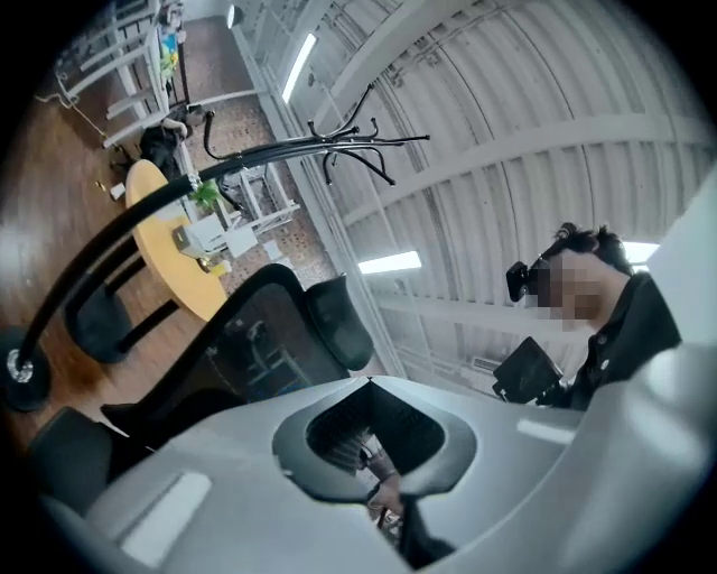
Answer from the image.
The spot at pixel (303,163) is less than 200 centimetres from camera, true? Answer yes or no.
no
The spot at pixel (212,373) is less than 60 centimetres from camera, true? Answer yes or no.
yes
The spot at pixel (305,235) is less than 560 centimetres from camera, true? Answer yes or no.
yes
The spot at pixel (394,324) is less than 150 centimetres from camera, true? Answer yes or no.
no
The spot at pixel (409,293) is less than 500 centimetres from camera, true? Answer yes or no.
yes
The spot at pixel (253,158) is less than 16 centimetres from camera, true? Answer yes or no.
no
